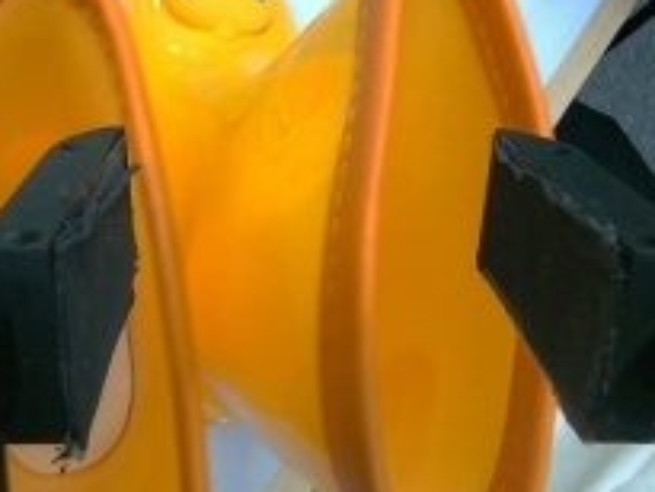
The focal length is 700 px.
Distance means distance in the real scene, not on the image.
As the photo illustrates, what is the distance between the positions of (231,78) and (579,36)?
0.790 ft

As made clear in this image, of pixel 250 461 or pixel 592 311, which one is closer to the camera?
pixel 592 311

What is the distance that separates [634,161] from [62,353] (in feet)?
1.687

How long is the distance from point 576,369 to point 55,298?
2.56 inches

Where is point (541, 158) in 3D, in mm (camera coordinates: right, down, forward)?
(31, -13, 104)

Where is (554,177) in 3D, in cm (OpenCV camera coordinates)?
(3.1, -1.0, 9.8)

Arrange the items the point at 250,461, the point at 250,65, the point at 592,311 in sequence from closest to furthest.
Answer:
the point at 592,311 → the point at 250,65 → the point at 250,461

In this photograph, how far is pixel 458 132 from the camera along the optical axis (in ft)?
0.697

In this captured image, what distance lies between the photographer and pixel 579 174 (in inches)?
3.88

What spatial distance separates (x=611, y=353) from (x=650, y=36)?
140.3 centimetres

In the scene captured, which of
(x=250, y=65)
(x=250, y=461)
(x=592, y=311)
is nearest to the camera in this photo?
(x=592, y=311)

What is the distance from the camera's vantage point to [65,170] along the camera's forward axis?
0.092 metres

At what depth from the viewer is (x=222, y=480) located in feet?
1.019

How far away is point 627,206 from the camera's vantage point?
90mm

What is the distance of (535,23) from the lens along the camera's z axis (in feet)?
1.293

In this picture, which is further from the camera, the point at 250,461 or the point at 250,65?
the point at 250,461

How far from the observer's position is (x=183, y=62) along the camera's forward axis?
266mm

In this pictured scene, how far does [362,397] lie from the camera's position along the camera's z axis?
0.145 m

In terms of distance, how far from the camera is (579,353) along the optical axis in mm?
92

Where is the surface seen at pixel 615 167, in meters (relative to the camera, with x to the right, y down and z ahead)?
(0.203, -0.057, 0.508)

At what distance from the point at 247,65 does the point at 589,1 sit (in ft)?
0.791
